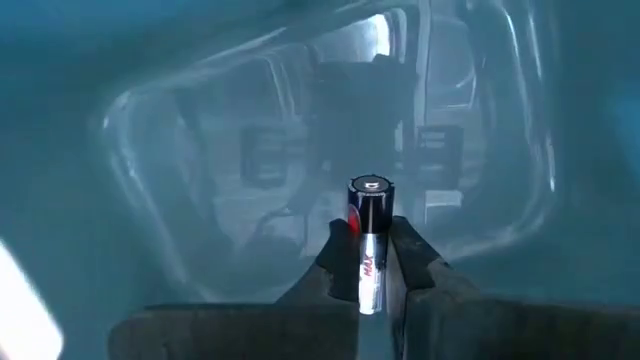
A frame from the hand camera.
How far is the battery at (369, 243) to pixel (247, 211) (cm)? Round it. Just the number.
=> 8
Can you estimate how far pixel (410, 211) is from pixel (360, 115) (cm)? Round it. Just the number.
=> 5
Guess how far pixel (299, 245) is from the lens. Use cm. Round it. Just the number.
=> 15
how far is pixel (276, 244) from pixel (299, 245) in real life
Use cm. Round it. Just the number.
=> 1
Find the distance between pixel (410, 211) and the camera. Use cm. Round it. Just the number.
=> 15
